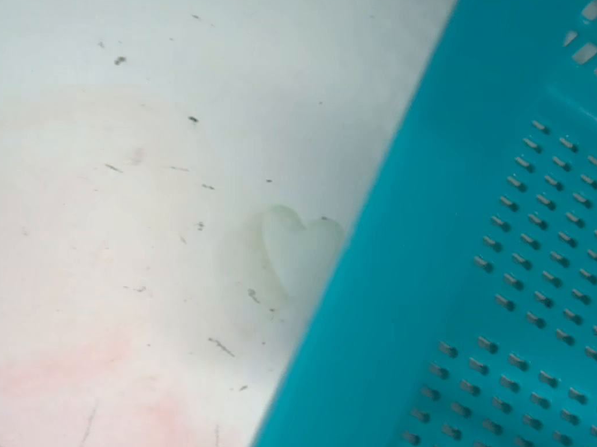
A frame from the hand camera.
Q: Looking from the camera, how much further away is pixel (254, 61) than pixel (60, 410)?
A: 34 millimetres
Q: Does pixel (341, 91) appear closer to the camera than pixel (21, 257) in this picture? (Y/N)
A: N
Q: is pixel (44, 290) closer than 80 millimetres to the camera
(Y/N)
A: N
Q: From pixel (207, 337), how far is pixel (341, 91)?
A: 108 millimetres
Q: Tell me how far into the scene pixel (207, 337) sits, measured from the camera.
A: 144 millimetres
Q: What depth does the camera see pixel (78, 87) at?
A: 152 millimetres
